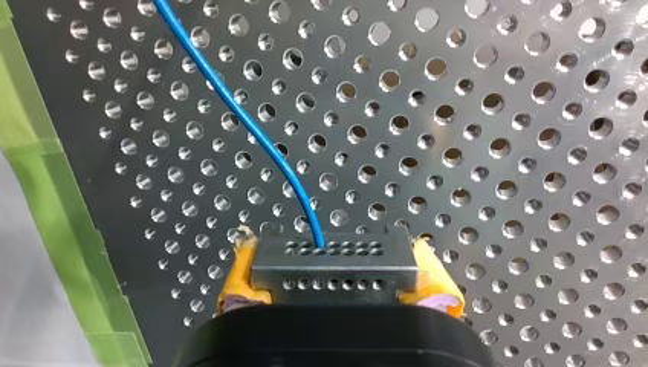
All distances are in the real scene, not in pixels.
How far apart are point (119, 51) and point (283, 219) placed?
114 millimetres

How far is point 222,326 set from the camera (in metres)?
0.090

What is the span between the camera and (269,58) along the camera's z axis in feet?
0.689

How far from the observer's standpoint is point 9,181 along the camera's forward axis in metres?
0.272

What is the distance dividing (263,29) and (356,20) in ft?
0.138

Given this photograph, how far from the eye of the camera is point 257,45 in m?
0.209

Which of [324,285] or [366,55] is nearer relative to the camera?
[324,285]

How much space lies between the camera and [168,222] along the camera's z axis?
0.842ft

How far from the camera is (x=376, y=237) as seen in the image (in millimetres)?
133

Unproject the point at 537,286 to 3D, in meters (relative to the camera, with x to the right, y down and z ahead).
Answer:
(0.103, 0.044, 0.226)

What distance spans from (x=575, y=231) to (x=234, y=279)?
6.43 inches

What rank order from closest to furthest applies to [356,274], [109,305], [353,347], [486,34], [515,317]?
[353,347]
[356,274]
[486,34]
[515,317]
[109,305]

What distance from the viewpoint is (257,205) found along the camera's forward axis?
0.241 m

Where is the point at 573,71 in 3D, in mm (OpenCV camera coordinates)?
(100, -51, 187)

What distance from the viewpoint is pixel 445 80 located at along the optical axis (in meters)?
0.198

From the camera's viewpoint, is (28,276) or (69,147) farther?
(28,276)

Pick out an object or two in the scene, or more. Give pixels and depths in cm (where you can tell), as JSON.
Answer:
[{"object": "green tape", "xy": [54, 190], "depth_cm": 26.5}, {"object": "blue cable", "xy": [237, 107]}, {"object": "connector", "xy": [336, 254], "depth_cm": 12.7}, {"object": "perforated tabletop", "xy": [495, 153], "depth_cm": 20.7}]

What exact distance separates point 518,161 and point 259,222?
0.430 feet
